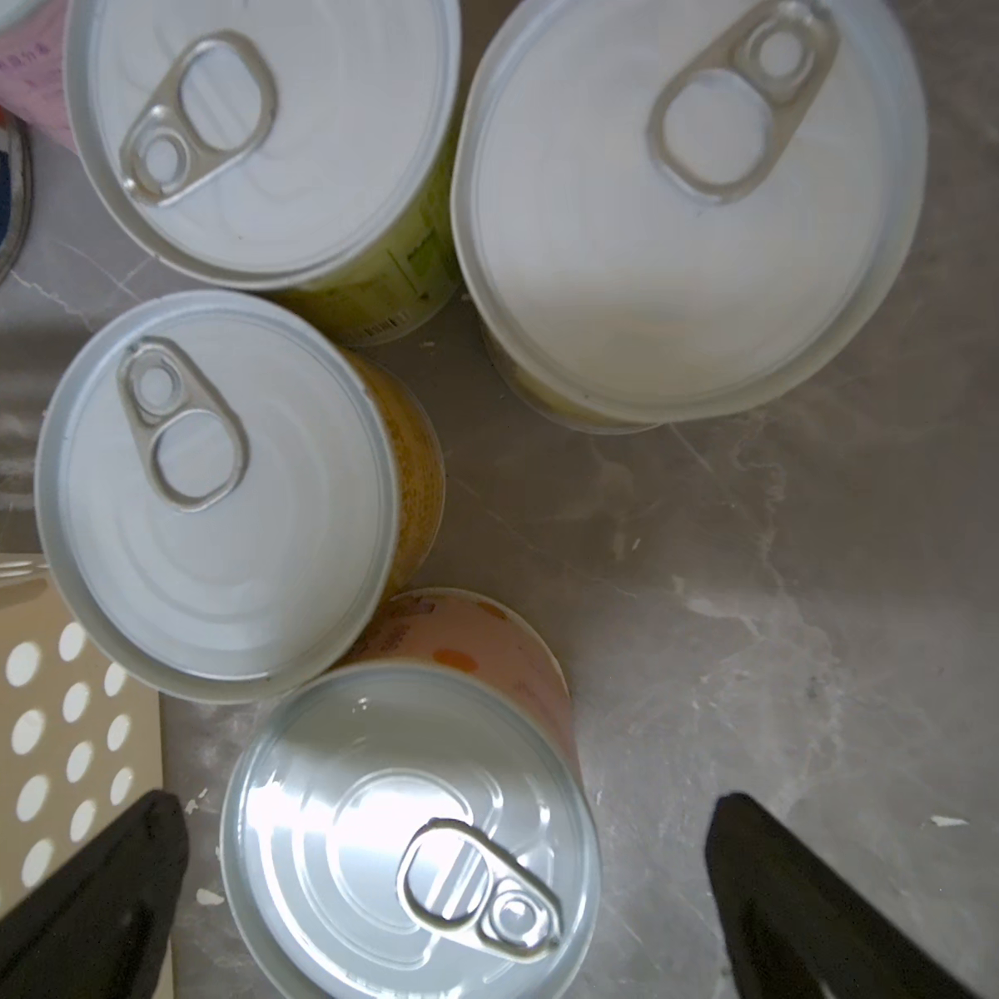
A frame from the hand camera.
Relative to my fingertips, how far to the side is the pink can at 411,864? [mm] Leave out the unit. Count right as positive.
-5

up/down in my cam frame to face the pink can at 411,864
down

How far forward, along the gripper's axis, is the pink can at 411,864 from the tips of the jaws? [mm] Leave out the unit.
7

